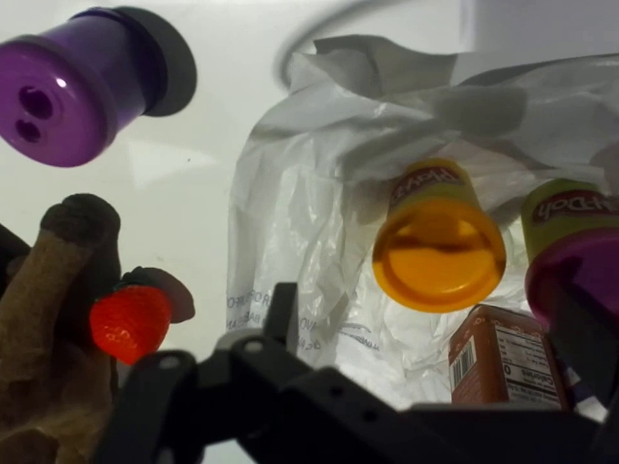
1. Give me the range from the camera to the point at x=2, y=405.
24.9 cm
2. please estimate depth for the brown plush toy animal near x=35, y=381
26.2 cm
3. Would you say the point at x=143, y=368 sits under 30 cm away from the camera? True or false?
true
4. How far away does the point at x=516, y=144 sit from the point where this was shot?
18.3 cm
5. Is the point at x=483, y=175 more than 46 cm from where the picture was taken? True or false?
false
